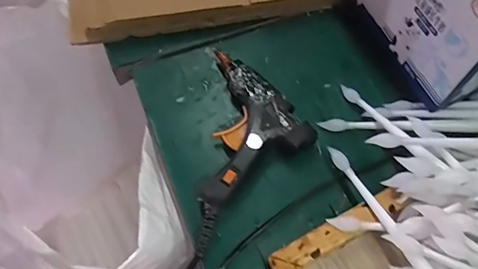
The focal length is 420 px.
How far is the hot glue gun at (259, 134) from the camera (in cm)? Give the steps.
Edge pixels: (219, 49), (198, 257)
True size ≈ 17.6 cm
Size in pixels = √((219 - 198)² + (257 - 49)²) = 209 px
Depth = focal length × true size / size in pixels = 420 × 17.6 / 209 = 35.4 cm
